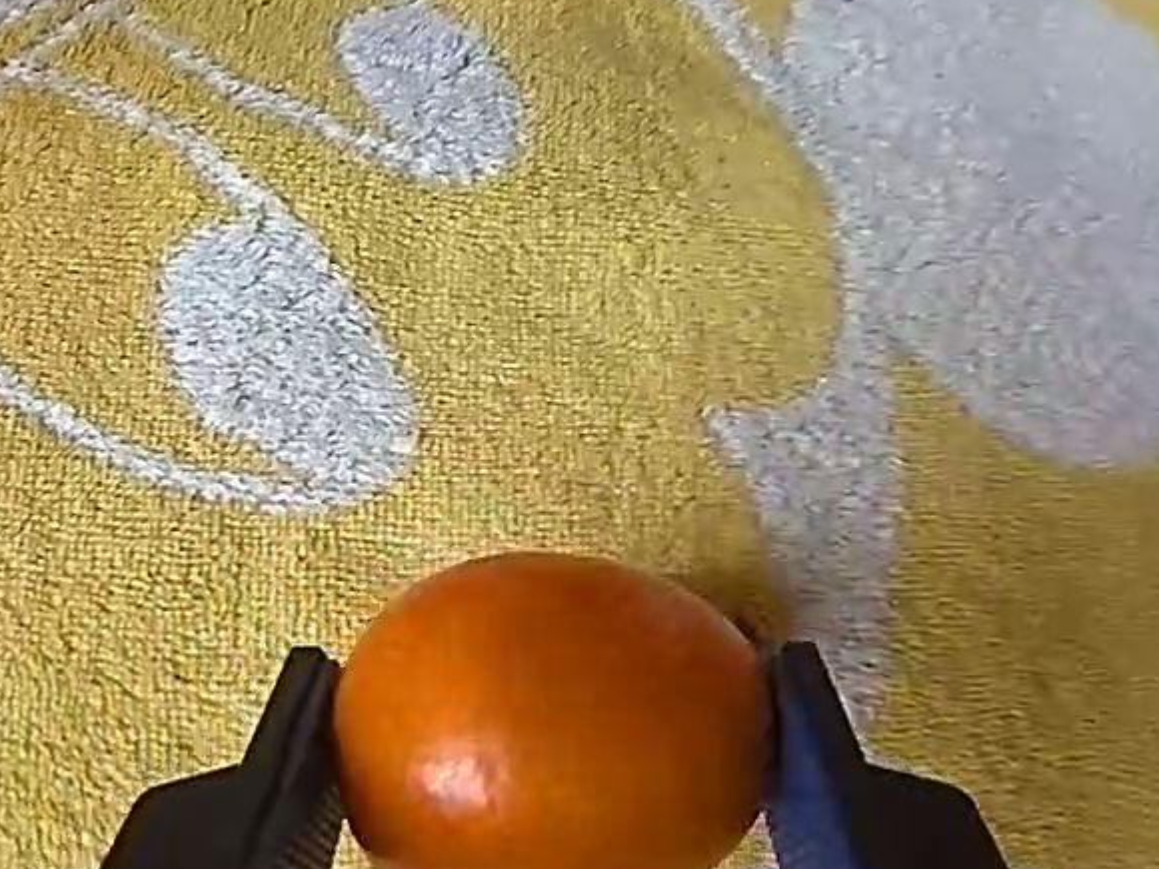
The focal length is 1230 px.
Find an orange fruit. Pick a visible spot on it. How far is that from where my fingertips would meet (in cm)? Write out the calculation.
Where the fingertips would meet: pixel (548, 685), depth: about 13.1 cm
Orange fruit: pixel (546, 726), depth: about 10.0 cm
Forward = object depth - fingertip depth = 10.0 - 13.1 = -3.1 cm
Right of the fingertips: about 0.0 cm
Down from the fingertips: about -0.4 cm
Total distance = sqrt(forward^2 + right^2 + down^2) = sqrt((-3.1)^2 + 0.0^2 + (-0.4)^2) = 3.1 cm
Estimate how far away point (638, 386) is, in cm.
22.5
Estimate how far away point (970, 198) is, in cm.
26.5
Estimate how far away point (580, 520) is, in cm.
21.1
